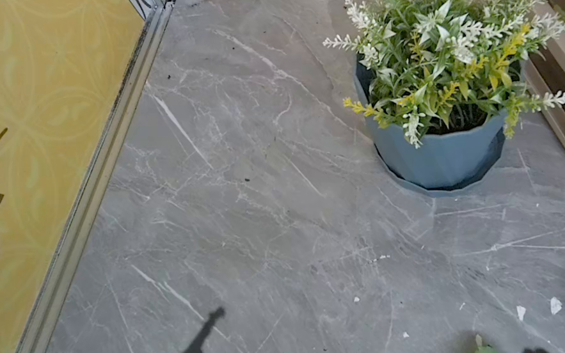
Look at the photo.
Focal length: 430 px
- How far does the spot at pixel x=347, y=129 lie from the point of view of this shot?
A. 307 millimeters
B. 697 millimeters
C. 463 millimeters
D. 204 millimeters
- C. 463 millimeters
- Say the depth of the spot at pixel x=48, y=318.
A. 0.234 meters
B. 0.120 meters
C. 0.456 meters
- C. 0.456 meters
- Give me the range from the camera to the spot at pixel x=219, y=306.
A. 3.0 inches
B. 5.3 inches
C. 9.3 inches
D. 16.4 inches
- D. 16.4 inches
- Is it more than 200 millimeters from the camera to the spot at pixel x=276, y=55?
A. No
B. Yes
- B. Yes
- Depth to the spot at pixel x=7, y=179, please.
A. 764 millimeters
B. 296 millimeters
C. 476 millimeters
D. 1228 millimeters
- C. 476 millimeters
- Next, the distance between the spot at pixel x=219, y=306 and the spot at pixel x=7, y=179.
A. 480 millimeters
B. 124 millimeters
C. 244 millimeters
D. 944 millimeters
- C. 244 millimeters
